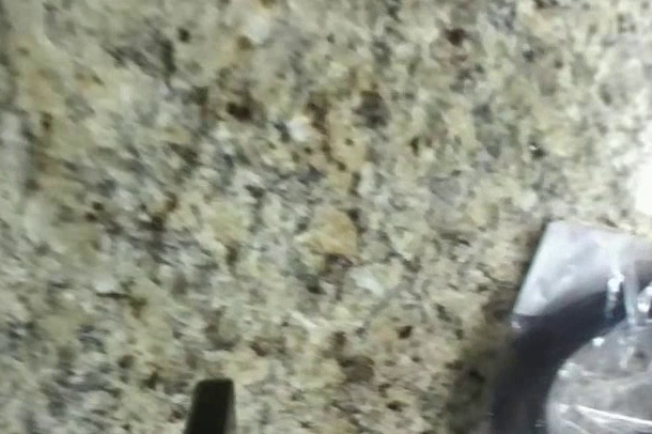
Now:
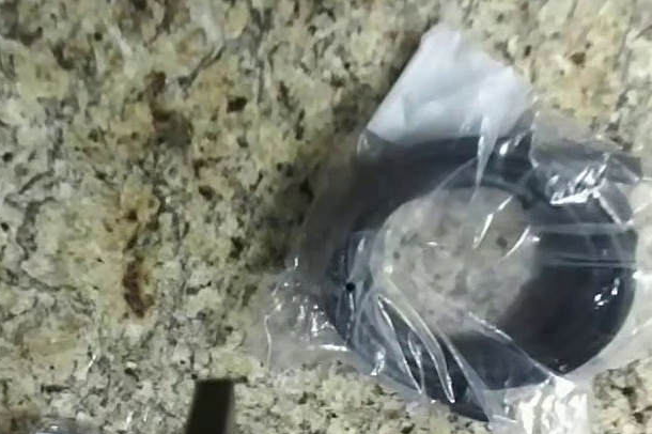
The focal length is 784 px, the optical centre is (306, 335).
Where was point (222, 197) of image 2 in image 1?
[407, 404]
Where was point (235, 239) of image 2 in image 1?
[424, 433]
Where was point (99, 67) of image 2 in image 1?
[290, 345]
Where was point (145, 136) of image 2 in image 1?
[336, 382]
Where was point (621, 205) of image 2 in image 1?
out of view
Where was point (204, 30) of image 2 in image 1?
[369, 289]
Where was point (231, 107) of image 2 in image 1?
[401, 336]
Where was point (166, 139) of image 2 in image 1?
[353, 378]
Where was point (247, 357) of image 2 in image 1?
out of view
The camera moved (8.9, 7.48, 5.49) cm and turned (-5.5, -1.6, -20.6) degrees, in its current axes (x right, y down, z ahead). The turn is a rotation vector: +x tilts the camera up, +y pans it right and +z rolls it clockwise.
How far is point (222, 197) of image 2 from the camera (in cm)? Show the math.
In image 1: (407, 404)
Lens distortion: small
Without the rotation = (407, 404) rotated by (5.5, 1.6, 20.6) degrees = (411, 365)
Shift in x = 411 - 222 = 189 px
Pixels from centre = 411 - 306 = 105 px
Depth = (focal length * move right - pixels from centre * move ahead) / shift = (784 * 8.9 - 105 * 5.49) / 189 = (6977.6 - 576.45) / 189 = 6401.15 / 189 = 33.9 cm
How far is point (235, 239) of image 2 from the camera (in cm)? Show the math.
In image 1: (424, 433)
Lens distortion: small
Without the rotation = (424, 433) rotated by (5.5, 1.6, 20.6) degrees = (416, 398)
Shift in x = 416 - 235 = 181 px
Pixels from centre = 416 - 306 = 110 px
Depth = (focal length * move right - pixels from centre * move ahead) / shift = (784 * 8.9 - 110 * 5.49) / 181 = (6977.6 - 603.9) / 181 = 6373.7 / 181 = 35.2 cm
